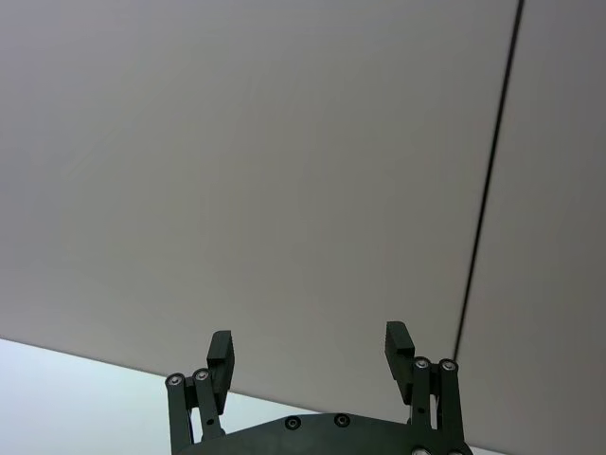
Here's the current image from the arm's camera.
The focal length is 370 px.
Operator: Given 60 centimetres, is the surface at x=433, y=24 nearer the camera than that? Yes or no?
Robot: Yes
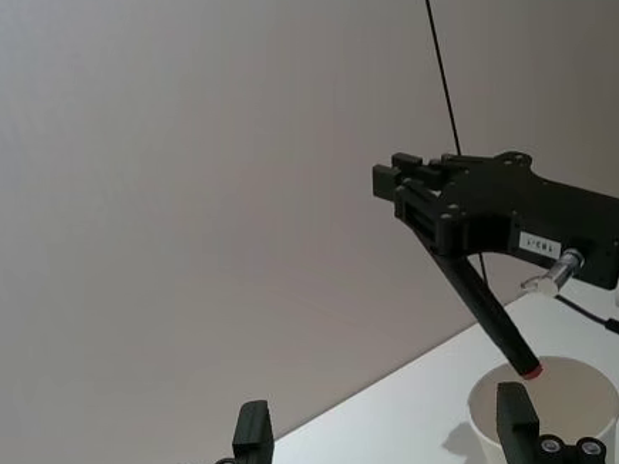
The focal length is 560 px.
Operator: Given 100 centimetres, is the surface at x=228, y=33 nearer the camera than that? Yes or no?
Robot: Yes
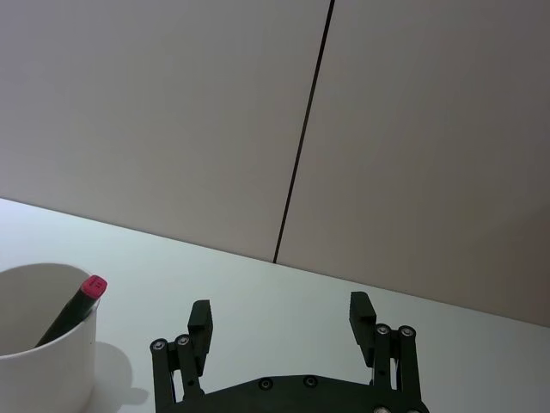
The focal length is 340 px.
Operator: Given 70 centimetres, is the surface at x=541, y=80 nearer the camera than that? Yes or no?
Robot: Yes
